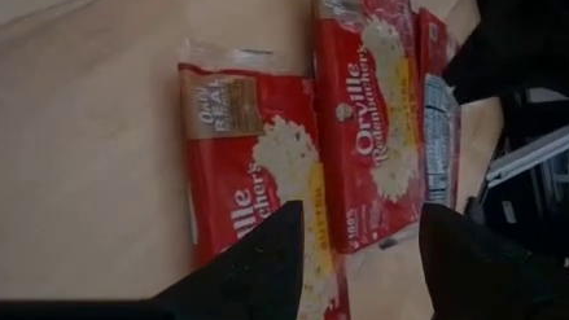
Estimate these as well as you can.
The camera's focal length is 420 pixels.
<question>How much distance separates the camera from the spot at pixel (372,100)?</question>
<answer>Maybe 24.8 centimeters.</answer>
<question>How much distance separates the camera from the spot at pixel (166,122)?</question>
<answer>Maybe 17.8 centimeters.</answer>
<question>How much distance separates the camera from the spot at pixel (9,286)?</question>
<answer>Maybe 14.0 centimeters.</answer>
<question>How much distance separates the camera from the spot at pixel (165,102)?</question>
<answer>Maybe 17.8 centimeters.</answer>
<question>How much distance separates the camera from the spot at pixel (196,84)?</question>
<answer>Maybe 17.6 centimeters.</answer>
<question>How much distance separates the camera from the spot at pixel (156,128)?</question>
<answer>Maybe 17.5 centimeters.</answer>
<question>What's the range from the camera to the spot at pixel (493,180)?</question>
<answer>Looks like 47.9 centimeters.</answer>
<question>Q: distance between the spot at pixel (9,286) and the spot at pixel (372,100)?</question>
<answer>Looks like 19.1 centimeters.</answer>
